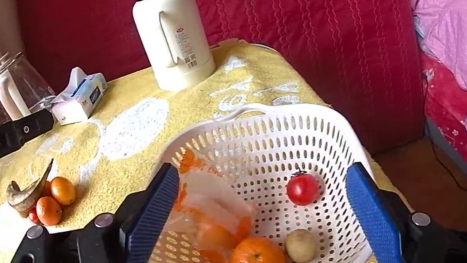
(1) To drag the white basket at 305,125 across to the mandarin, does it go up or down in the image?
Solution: down
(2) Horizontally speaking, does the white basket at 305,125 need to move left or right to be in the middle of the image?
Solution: left
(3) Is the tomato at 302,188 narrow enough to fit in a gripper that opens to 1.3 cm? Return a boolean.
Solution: false
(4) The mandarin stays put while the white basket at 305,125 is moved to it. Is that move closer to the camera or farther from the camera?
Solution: closer
